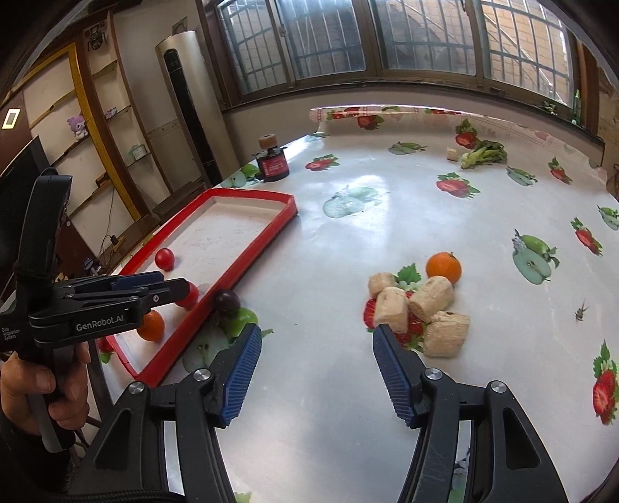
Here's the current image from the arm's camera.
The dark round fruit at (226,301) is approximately 26 mm in width.
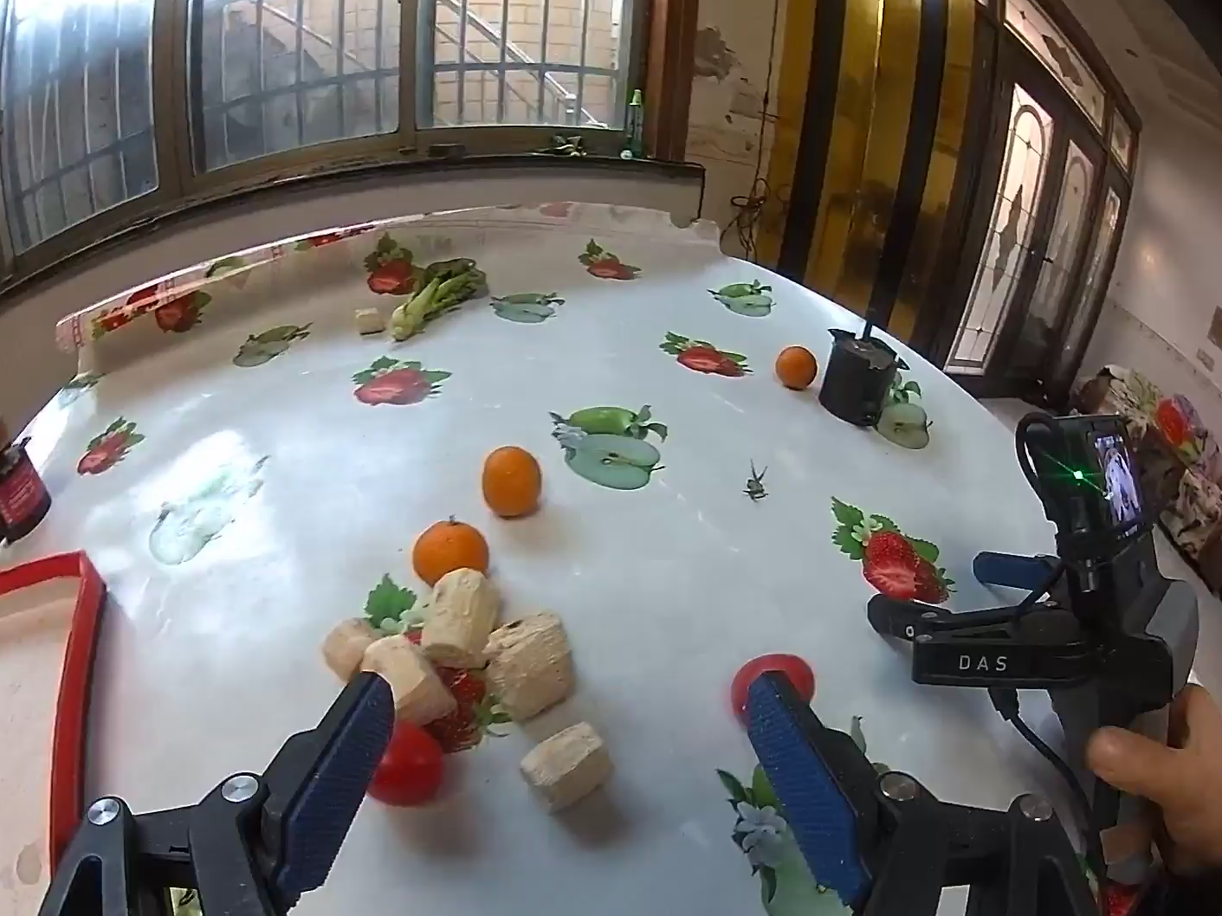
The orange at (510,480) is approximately 30 mm in width.
